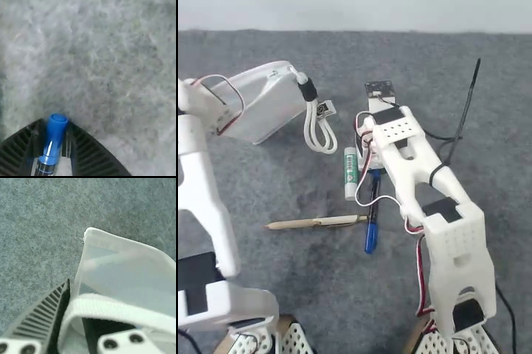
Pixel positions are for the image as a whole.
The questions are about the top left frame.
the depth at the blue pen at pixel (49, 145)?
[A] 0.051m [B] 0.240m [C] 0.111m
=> [C]
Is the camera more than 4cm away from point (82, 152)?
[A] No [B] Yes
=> [B]
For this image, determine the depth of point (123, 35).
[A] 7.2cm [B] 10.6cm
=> [B]
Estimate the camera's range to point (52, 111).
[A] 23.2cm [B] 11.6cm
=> [B]
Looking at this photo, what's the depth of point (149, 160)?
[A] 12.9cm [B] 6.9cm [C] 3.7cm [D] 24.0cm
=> [A]
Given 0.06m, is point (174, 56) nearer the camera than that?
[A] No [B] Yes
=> [A]
